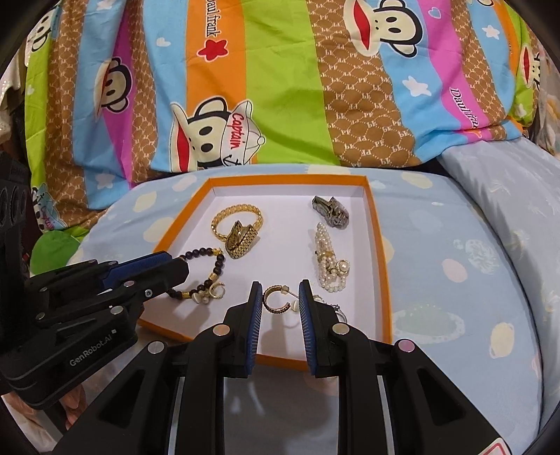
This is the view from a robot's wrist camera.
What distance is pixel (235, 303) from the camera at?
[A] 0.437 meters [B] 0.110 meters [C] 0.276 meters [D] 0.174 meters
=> [D]
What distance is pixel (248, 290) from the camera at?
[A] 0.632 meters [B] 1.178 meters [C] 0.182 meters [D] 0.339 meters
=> [C]
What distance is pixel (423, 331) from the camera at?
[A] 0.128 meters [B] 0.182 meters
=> [A]
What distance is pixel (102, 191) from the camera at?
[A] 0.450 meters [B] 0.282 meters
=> [A]
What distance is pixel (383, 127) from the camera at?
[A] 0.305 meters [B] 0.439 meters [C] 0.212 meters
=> [A]
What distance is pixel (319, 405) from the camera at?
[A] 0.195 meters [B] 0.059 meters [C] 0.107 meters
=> [C]
